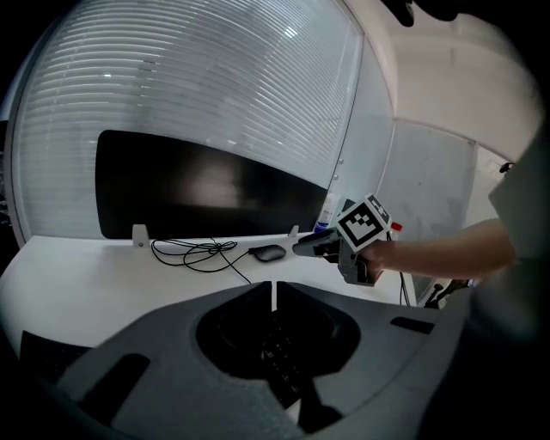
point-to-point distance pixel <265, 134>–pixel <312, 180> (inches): 12.1
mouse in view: yes
